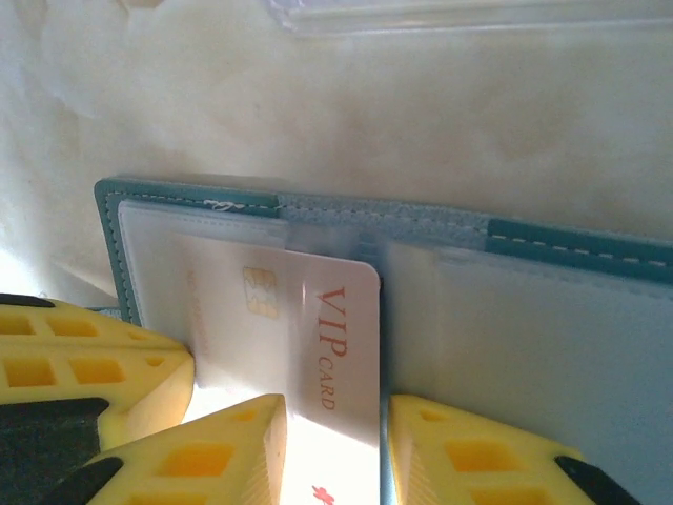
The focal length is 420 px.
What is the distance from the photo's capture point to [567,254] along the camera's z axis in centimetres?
6.8

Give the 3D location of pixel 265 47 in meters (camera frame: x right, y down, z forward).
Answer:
(-0.014, -0.040, 0.079)

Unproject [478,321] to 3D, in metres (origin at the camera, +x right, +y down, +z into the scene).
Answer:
(0.027, 0.012, 0.077)

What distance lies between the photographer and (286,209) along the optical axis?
8.6 centimetres

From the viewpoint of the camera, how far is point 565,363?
2.88 inches

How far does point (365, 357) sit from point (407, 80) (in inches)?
2.09

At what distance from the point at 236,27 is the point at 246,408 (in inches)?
2.93

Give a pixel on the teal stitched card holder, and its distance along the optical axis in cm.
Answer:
(547, 337), 7.3 cm

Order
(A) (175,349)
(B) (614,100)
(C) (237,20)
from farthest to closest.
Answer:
(A) (175,349)
(C) (237,20)
(B) (614,100)

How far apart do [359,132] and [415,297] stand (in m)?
0.033

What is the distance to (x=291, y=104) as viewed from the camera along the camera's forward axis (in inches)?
3.17

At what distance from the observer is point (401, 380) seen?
8.7 centimetres

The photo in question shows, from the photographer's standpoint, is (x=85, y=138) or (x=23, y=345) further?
(x=85, y=138)

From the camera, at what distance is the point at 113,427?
0.244 ft

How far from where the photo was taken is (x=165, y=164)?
100mm

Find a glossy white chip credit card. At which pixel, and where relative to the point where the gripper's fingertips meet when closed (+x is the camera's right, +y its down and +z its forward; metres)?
(317, 337), offset (-0.005, -0.018, -0.005)

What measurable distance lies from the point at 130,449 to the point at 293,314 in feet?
0.126

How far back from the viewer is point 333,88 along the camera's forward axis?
0.249 feet
